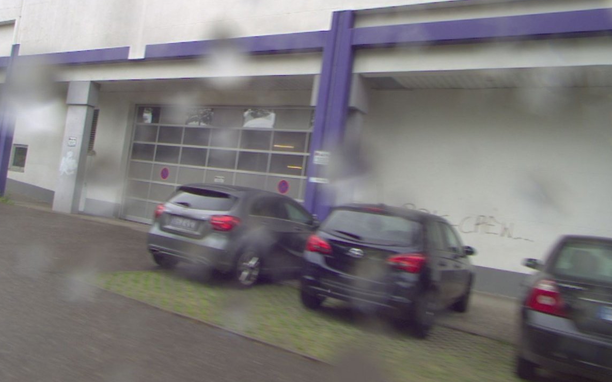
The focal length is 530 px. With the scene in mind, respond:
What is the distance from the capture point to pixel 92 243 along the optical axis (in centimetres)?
1032

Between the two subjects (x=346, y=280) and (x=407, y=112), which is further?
(x=407, y=112)

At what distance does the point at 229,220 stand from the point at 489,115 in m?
7.79

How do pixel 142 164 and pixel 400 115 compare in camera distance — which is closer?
pixel 400 115

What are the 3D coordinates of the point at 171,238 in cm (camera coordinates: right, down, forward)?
(-198, 66, 762)

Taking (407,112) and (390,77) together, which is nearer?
(390,77)

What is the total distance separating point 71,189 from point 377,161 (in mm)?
10433

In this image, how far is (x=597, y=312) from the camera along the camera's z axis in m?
4.49

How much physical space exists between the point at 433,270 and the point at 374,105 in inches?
334

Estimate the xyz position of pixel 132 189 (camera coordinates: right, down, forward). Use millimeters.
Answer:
(-6373, -65, 18917)

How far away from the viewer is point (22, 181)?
21810 millimetres

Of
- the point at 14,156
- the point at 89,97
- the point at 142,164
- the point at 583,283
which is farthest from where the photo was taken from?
the point at 14,156

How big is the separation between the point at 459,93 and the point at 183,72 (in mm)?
7709

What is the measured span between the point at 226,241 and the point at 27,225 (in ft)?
21.9

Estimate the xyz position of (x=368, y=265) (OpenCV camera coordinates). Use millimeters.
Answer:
(728, 859, 6351)

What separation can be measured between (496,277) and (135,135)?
13263 millimetres

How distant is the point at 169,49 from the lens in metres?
15.1

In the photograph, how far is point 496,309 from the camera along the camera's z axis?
9.52 metres

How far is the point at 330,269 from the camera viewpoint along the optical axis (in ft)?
21.9

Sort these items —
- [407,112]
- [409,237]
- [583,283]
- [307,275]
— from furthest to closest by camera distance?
[407,112]
[307,275]
[409,237]
[583,283]

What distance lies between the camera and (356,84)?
40.6ft

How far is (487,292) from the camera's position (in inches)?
483

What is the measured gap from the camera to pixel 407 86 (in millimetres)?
13473
